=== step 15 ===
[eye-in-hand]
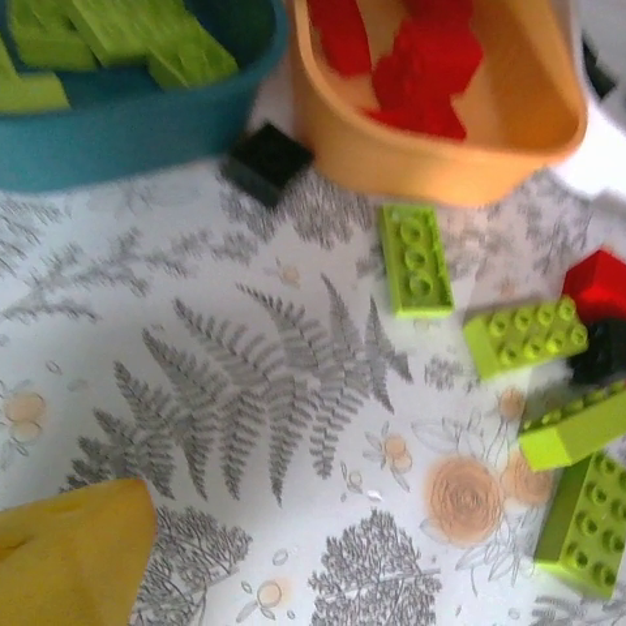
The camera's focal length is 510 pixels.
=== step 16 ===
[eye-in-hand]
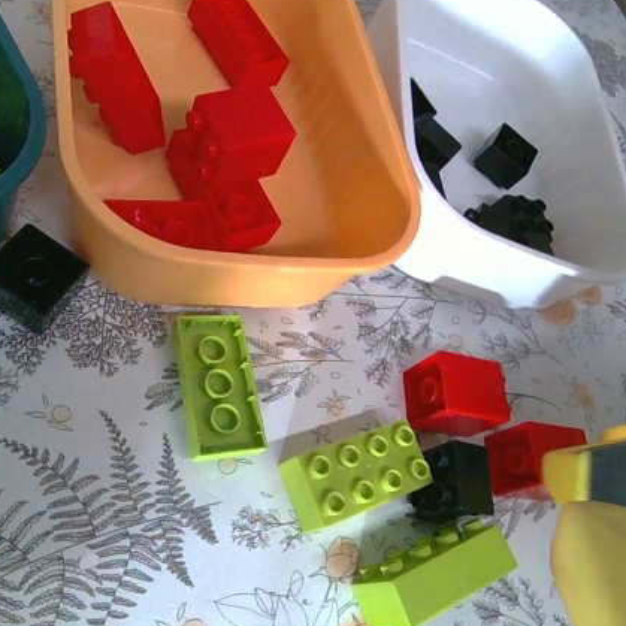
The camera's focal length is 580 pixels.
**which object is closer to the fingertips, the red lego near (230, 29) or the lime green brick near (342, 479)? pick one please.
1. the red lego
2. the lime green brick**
2.

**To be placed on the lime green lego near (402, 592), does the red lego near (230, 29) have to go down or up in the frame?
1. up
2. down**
2.

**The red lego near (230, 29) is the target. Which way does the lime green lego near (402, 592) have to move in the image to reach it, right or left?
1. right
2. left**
2.

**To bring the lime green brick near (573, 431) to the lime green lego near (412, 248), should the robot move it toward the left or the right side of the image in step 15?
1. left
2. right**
1.

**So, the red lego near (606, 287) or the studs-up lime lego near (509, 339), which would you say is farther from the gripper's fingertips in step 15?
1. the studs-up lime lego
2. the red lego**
2.

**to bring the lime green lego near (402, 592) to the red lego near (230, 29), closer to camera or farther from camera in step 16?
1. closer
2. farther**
2.

